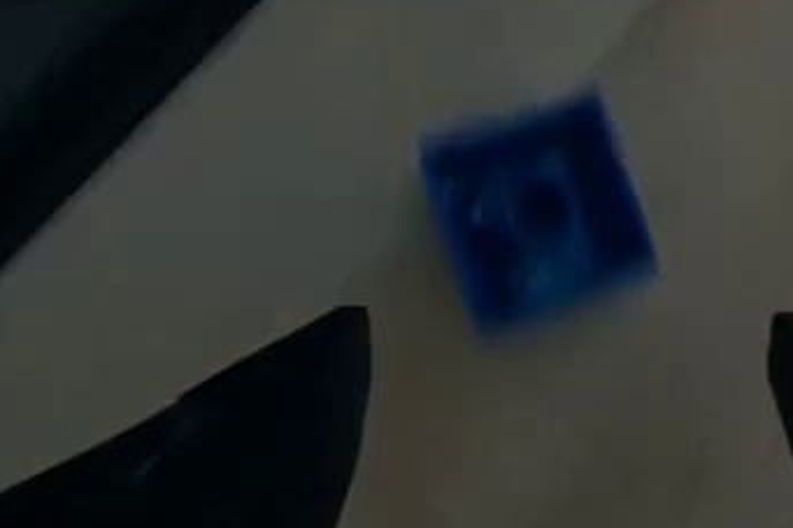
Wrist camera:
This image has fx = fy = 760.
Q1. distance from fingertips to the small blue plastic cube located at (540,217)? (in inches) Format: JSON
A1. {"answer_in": 1.0}

